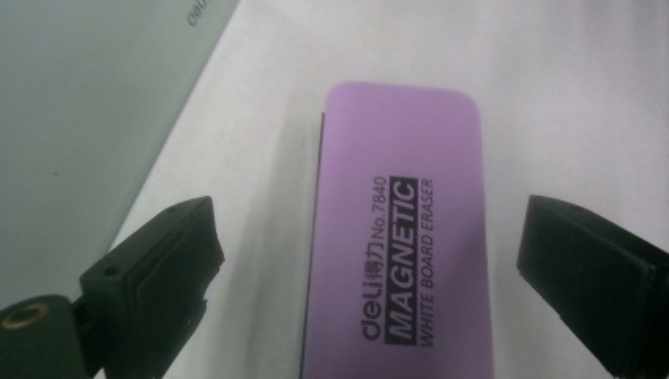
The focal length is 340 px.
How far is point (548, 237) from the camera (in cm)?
8.0
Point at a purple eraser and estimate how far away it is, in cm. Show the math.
Position in the image: (398, 307)
Edge pixels: (314, 230), (483, 230)
Span in the image = 483 - 314 = 169 px
Real span ≈ 4.9 cm
Distance = focal length · real span / span in the image = 340 · 4.9 / 169 = 9.9 cm
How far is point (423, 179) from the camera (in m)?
0.102
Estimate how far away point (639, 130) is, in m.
0.146
